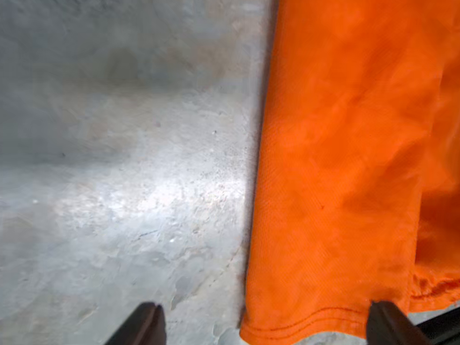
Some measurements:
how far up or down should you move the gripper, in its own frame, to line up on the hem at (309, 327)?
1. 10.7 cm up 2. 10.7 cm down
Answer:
2
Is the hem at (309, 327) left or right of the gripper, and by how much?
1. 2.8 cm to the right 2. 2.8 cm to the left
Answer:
1
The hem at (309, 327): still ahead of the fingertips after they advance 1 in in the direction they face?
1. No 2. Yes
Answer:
2
